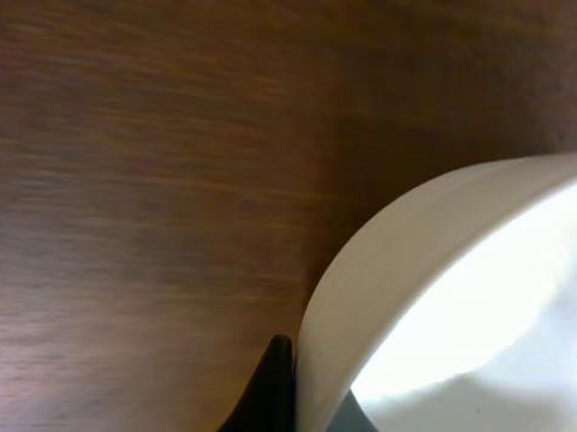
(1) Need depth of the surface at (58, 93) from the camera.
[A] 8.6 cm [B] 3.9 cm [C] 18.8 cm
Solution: [A]
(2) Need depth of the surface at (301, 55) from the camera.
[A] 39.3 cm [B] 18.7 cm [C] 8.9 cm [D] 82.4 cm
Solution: [C]
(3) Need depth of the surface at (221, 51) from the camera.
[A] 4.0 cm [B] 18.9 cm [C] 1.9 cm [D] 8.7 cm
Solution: [D]
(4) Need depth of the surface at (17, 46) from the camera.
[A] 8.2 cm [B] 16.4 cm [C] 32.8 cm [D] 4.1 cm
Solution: [A]
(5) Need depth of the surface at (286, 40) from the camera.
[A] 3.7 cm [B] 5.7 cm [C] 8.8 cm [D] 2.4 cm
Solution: [C]
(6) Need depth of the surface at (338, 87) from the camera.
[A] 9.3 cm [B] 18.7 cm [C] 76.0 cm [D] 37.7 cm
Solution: [A]
